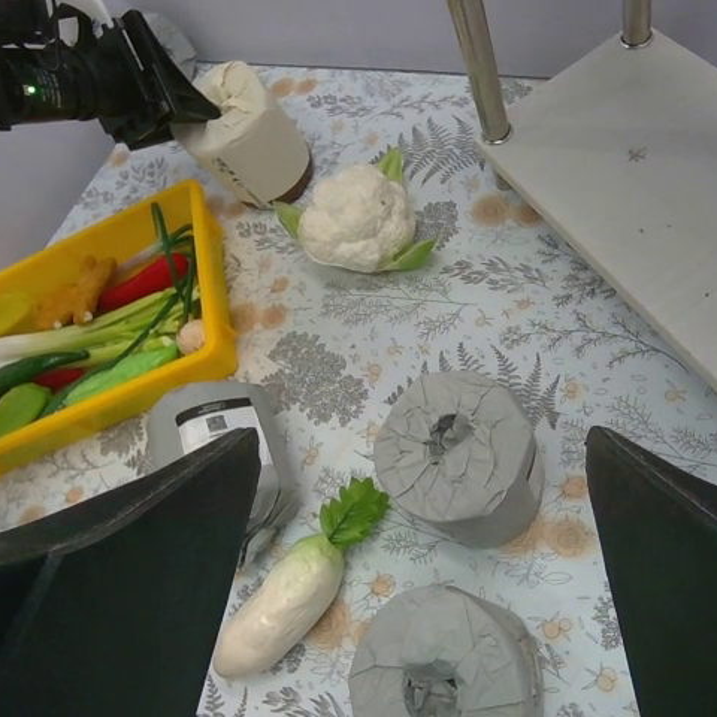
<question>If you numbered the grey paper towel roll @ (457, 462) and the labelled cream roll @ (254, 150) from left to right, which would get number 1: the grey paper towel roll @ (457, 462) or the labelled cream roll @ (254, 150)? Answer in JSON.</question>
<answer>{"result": "the labelled cream roll"}</answer>
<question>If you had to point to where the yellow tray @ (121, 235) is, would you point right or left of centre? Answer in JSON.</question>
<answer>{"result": "left"}</answer>
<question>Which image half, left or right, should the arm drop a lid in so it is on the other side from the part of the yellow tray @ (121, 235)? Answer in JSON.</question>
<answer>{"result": "right"}</answer>
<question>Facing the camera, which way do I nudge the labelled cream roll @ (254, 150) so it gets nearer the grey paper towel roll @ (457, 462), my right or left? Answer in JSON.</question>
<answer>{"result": "left"}</answer>
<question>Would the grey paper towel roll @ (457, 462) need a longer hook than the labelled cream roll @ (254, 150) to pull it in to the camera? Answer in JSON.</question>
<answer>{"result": "no"}</answer>
